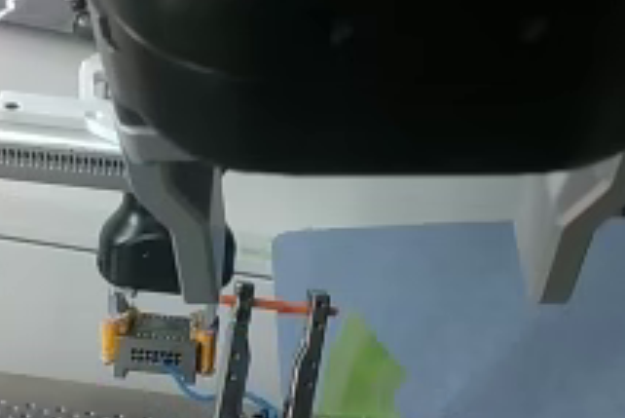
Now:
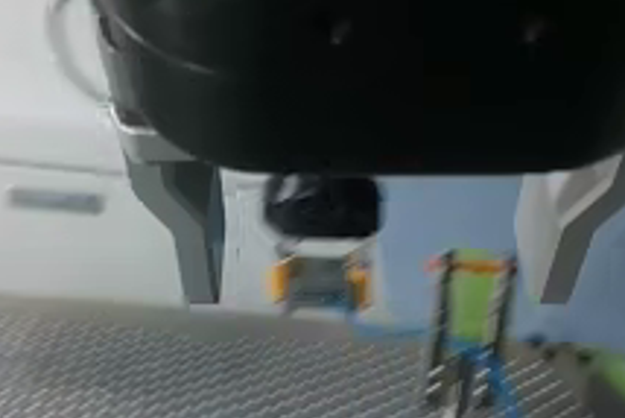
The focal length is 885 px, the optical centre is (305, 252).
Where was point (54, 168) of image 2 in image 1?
out of view
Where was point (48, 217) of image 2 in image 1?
out of view
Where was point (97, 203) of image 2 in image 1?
out of view
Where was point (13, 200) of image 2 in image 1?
out of view
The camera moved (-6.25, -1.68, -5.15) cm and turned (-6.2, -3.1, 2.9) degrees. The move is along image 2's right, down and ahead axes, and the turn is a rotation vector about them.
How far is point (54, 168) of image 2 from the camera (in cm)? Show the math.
Same point in image 1: out of view, so can't triangulate
Depth ≈ 114.2 cm
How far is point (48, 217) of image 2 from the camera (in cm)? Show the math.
Same point in image 1: out of view, so can't triangulate
Depth ≈ 115.2 cm
